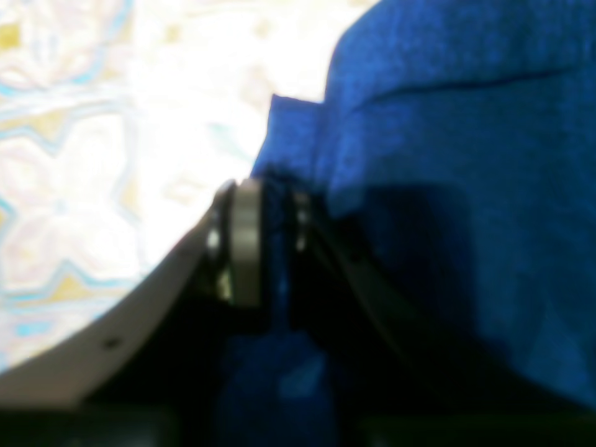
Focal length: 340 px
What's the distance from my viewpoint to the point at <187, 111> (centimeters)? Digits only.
11.9
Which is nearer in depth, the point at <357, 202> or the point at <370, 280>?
point at <370, 280>
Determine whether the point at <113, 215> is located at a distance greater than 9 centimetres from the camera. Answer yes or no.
yes
